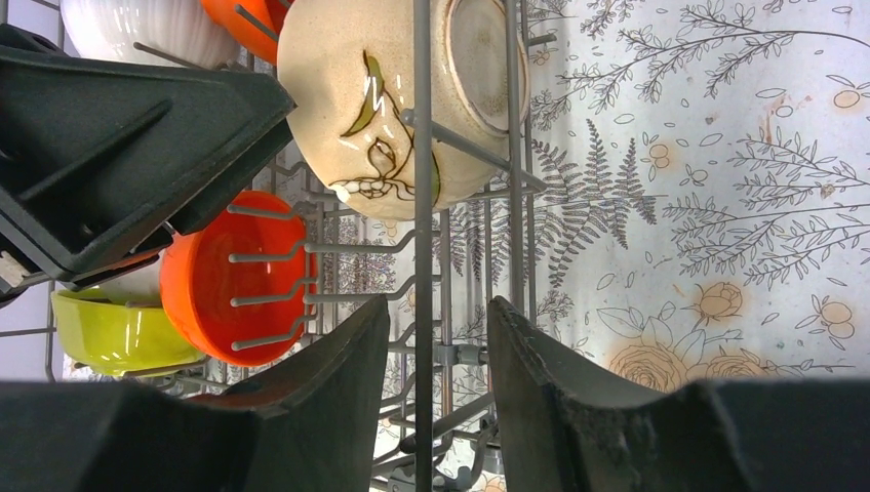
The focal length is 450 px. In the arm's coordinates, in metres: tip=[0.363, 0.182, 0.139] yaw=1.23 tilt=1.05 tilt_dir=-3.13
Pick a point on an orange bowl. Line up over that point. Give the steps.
Orange bowl: pixel (203, 281)
Where the gripper would land: (557, 296)
Gap right in the image ≈ -0.161 m
Gap up in the image ≈ 0.010 m
Image right, in the arm's axes = (cos(yaw), sin(yaw)) = (cos(1.23), sin(1.23)) = (0.334, 0.942)
Image up, in the arm's axes = (-sin(yaw), cos(yaw)) = (-0.942, 0.334)
Move = gap right × image right + gap up × image up = -0.161 × (0.334, 0.942) + 0.010 × (-0.942, 0.334) = (-0.063, -0.148) m
Target = tip + move = (0.363, 0.182) + (-0.063, -0.148) = (0.300, 0.034) m
Length of the move = √((-0.063)² + (-0.148)²) = 0.161 m
Lined up before moving (within 0.02 m)? 0.161 ≥ 0.02, so no
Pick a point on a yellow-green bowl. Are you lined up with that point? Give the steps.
Yellow-green bowl: pixel (119, 338)
Where the gripper would land: (557, 296)
Gap right in the image ≈ -0.252 m
Gap up in the image ≈ -0.027 m
Image right, in the arm's axes = (cos(yaw), sin(yaw)) = (cos(1.23), sin(1.23)) = (0.334, 0.942)
Image up, in the arm's axes = (-sin(yaw), cos(yaw)) = (-0.942, 0.334)
Move = gap right × image right + gap up × image up = -0.252 × (0.334, 0.942) + (-0.027) × (-0.942, 0.334) = (-0.059, -0.246) m
Target = tip + move = (0.363, 0.182) + (-0.059, -0.246) = (0.304, -0.064) m
Length of the move = √((-0.059)² + (-0.246)²) = 0.253 m
Lined up (within 0.02 m)? 0.253 ≥ 0.02, so no
